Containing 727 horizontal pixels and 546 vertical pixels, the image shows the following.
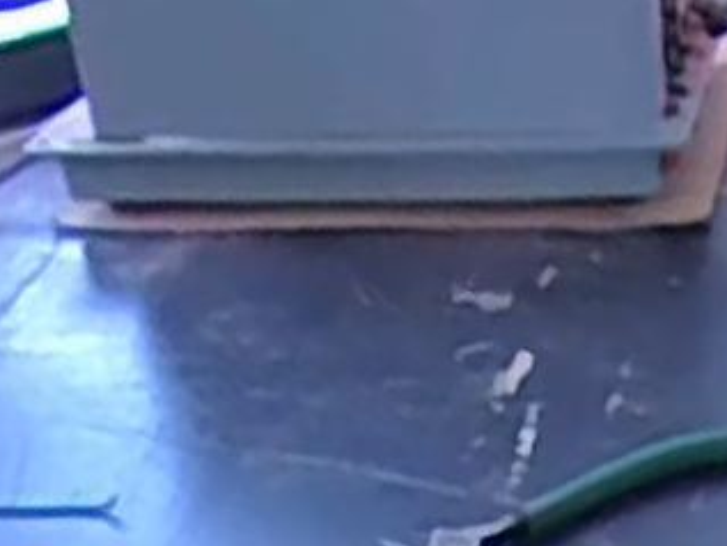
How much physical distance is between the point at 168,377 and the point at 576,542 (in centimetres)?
24.6

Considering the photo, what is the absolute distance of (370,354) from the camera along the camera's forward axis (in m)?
0.76

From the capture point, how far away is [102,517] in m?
0.67

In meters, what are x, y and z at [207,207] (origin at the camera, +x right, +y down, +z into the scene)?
(-0.080, -0.034, 0.931)

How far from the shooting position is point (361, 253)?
0.88 metres

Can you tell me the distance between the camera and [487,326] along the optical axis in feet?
2.51

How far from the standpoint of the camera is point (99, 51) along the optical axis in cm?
91.6

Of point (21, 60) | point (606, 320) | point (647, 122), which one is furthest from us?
point (21, 60)

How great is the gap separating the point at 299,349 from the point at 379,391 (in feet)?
0.18

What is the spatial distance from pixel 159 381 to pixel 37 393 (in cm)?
5.1

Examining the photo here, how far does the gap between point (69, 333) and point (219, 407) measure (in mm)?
124

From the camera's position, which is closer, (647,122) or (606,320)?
(606,320)

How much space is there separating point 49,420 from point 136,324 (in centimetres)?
10.5

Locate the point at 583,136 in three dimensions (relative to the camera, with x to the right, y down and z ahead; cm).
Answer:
(11.0, -6.9, 85.5)

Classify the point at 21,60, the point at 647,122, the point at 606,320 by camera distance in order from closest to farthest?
the point at 606,320
the point at 647,122
the point at 21,60

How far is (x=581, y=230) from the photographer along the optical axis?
2.837 feet

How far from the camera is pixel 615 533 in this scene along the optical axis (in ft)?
1.97

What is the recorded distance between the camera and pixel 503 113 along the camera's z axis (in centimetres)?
86.2

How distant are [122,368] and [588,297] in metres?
0.21

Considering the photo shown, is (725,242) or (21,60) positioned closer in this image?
(725,242)

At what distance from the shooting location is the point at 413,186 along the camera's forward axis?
89.1cm

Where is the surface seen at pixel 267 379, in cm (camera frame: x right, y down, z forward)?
(-4.0, 4.6, 75.4)
